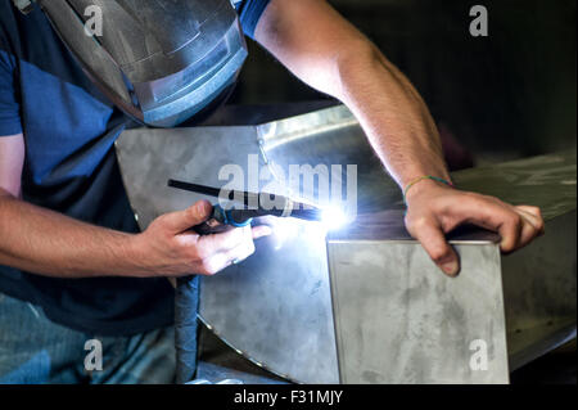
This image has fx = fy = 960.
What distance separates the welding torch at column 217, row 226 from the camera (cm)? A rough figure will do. about 112 centimeters
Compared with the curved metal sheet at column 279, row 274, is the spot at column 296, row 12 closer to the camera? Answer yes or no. no
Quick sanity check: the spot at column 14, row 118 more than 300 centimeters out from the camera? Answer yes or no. no
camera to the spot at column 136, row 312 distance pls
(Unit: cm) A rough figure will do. about 136 centimeters
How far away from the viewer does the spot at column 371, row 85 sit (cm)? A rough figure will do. about 121 centimeters
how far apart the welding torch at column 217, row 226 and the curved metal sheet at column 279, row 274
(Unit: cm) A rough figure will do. about 9 centimeters
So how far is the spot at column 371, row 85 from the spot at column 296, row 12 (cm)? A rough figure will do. about 19 centimeters
